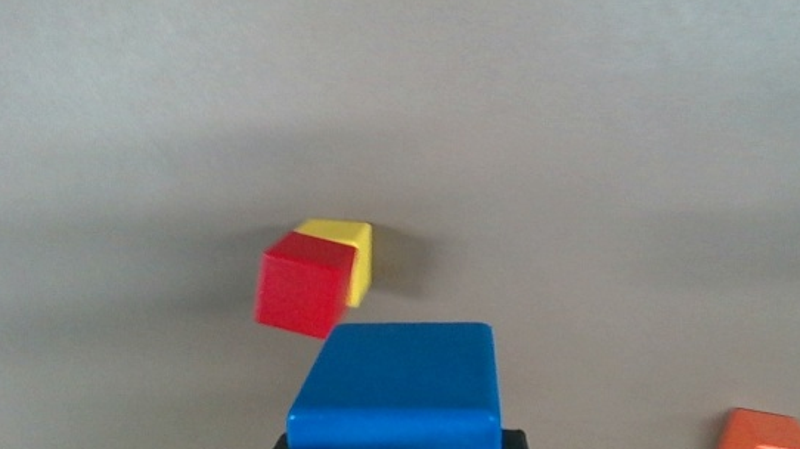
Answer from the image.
40 mm wide hole, the red block at 306,269 pass or not
Answer yes or no.
Answer:
No
Say which is more distant from the camera: the red block at 306,269 or the blue block at 394,417.
Answer:
The red block
